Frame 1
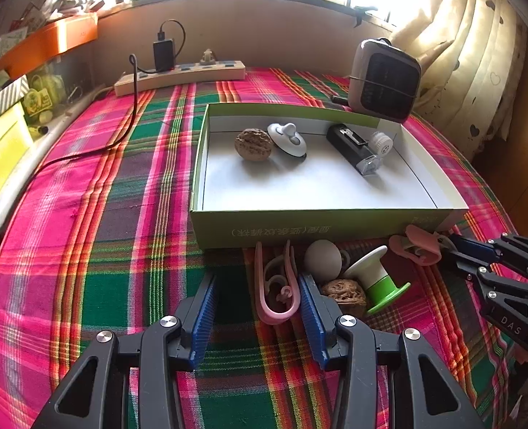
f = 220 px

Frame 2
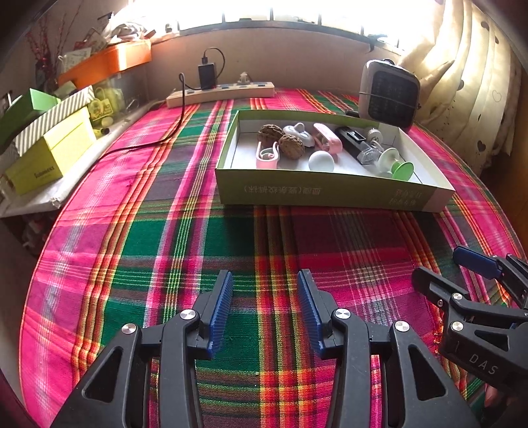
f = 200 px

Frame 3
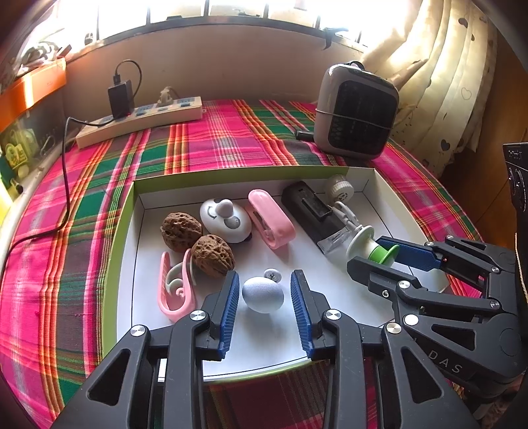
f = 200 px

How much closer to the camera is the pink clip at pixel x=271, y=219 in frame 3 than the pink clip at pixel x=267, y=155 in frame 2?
0.051 meters
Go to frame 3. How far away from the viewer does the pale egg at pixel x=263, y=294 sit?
0.108 meters
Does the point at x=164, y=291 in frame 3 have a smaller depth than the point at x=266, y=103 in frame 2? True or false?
true
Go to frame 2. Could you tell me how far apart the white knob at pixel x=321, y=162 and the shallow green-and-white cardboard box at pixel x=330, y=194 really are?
0.043 meters
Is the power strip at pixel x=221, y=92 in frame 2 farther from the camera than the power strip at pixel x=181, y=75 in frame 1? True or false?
true
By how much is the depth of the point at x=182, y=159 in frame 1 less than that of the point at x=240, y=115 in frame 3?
0.139 meters
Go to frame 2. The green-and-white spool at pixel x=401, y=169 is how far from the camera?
0.172 meters
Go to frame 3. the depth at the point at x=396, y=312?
0.083 meters
